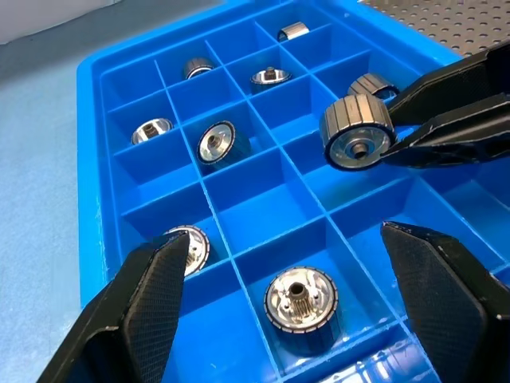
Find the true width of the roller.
3.3 cm
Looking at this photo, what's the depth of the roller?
14.6 cm
